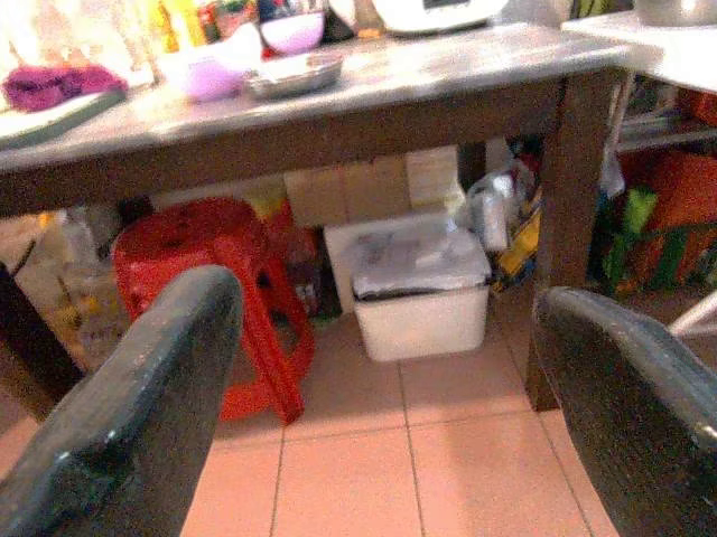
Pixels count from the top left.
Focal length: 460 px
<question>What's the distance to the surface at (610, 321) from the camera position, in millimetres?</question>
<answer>Around 77 millimetres.</answer>
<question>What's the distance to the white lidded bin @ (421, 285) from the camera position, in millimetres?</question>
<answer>Around 1015 millimetres.</answer>
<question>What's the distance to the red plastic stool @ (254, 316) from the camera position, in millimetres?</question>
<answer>Around 923 millimetres.</answer>
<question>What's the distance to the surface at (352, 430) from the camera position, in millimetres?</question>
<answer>Around 1027 millimetres.</answer>
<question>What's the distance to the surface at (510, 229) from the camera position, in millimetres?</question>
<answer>Around 1094 millimetres.</answer>
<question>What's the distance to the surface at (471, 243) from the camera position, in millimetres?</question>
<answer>Around 1077 millimetres.</answer>
